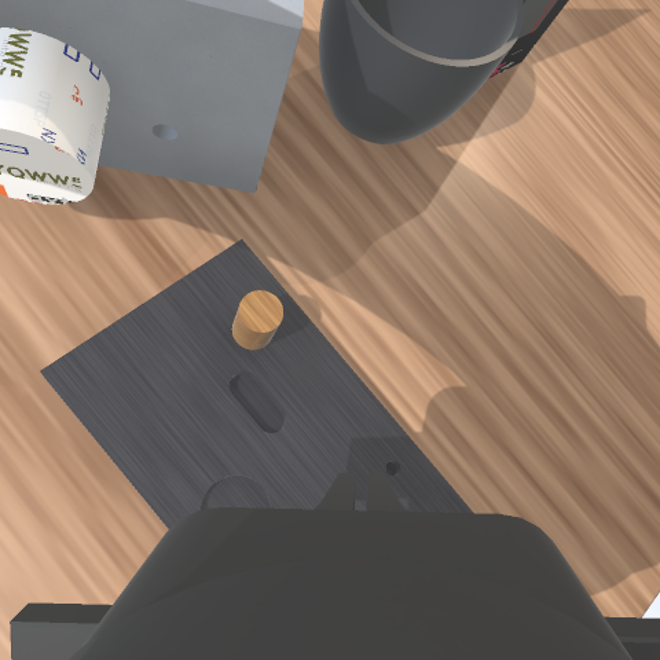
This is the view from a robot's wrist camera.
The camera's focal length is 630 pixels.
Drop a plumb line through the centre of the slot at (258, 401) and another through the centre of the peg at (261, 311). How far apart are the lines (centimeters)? Roughly 3 cm
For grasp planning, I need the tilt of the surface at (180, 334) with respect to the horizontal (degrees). Roughly 0 deg
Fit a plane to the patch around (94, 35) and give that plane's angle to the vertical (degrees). Roughly 0 deg
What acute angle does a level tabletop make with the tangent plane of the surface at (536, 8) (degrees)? Roughly 90 deg
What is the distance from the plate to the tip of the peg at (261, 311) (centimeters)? Roughly 2 cm
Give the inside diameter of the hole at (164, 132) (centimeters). Roughly 1 cm
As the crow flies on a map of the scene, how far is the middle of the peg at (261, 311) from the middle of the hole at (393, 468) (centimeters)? Roughly 8 cm
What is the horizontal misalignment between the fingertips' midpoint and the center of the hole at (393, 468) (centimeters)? Roughly 4 cm
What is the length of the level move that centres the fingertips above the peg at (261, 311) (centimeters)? Roughly 7 cm
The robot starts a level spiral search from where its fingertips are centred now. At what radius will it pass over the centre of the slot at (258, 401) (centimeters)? Roughly 4 cm
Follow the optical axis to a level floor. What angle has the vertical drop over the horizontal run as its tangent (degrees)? Roughly 67 deg
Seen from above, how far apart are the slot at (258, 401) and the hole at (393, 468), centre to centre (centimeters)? Roughly 6 cm
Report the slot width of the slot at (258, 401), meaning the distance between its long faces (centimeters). Roughly 1 cm
